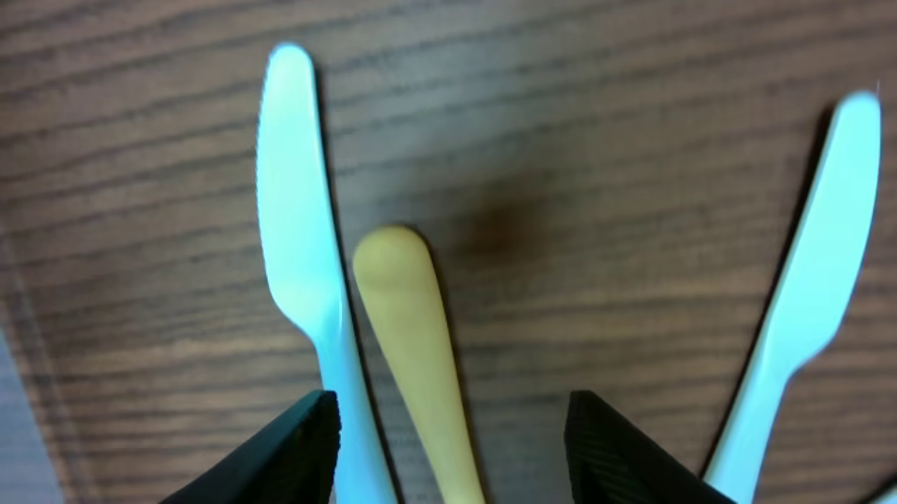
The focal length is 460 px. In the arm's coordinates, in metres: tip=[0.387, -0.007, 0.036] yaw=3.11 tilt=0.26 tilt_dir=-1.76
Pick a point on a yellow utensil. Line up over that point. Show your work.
Yellow utensil: at (394, 265)
Where the gripper would land: (438, 340)
Error right in the picture ≈ -0.013 m
Error up in the picture ≈ 0.023 m
Picture right, in the arm's axes = (cos(yaw), sin(yaw)) = (cos(3.11), sin(3.11)) = (-1.000, 0.032)
Picture up, in the arm's axes = (-sin(yaw), cos(yaw)) = (-0.032, -1.000)
Move = error right × picture right + error up × picture up = -0.013 × (-1.000, 0.032) + 0.023 × (-0.032, -1.000) = (0.012, -0.023) m
Target = tip + move = (0.387, -0.007) + (0.012, -0.023) = (0.399, -0.030) m
Length of the move = √(0.012² + (-0.023)²) = 0.026 m
Already lined up (within 0.02 m)? 0.026 ≥ 0.02, so no
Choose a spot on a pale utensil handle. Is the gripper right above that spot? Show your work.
Pale utensil handle: at (362, 482)
Where the gripper would land: (438, 340)
Error right in the picture ≈ -0.024 m
Error up in the picture ≈ -0.048 m
Picture right, in the arm's axes = (cos(yaw), sin(yaw)) = (cos(3.11), sin(3.11)) = (-1.000, 0.032)
Picture up, in the arm's axes = (-sin(yaw), cos(yaw)) = (-0.032, -1.000)
Move = error right × picture right + error up × picture up = -0.024 × (-1.000, 0.032) + (-0.048) × (-0.032, -1.000) = (0.026, 0.047) m
Target = tip + move = (0.387, -0.007) + (0.026, 0.047) = (0.413, 0.040) m
Length of the move = √(0.026² + 0.047²) = 0.054 m
Lined up (within 0.02 m)? 0.054 ≥ 0.02, so no
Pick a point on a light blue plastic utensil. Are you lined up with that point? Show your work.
Light blue plastic utensil: at (810, 298)
Where the gripper would land: (438, 340)
Error right in the picture ≈ 0.114 m
Error up in the picture ≈ 0.014 m
Picture right, in the arm's axes = (cos(yaw), sin(yaw)) = (cos(3.11), sin(3.11)) = (-1.000, 0.032)
Picture up, in the arm's axes = (-sin(yaw), cos(yaw)) = (-0.032, -1.000)
Move = error right × picture right + error up × picture up = 0.114 × (-1.000, 0.032) + 0.014 × (-0.032, -1.000) = (-0.114, -0.010) m
Target = tip + move = (0.387, -0.007) + (-0.114, -0.010) = (0.273, -0.017) m
Length of the move = √((-0.114)² + (-0.010)²) = 0.114 m
Lined up (within 0.02 m)? 0.114 ≥ 0.02, so no
